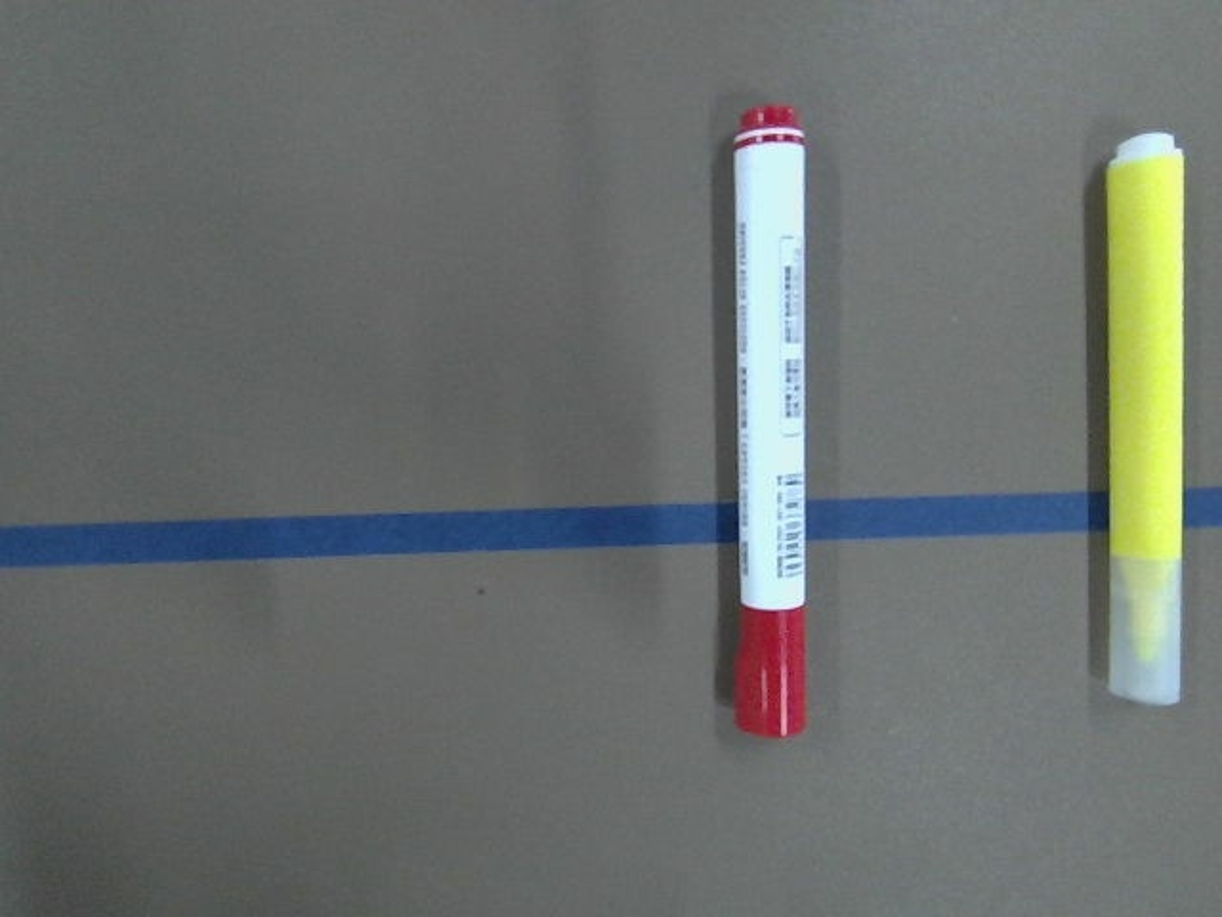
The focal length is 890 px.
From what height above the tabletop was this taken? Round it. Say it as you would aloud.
Twenty-two centimetres
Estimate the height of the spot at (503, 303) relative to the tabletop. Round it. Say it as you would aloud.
Zero centimetres
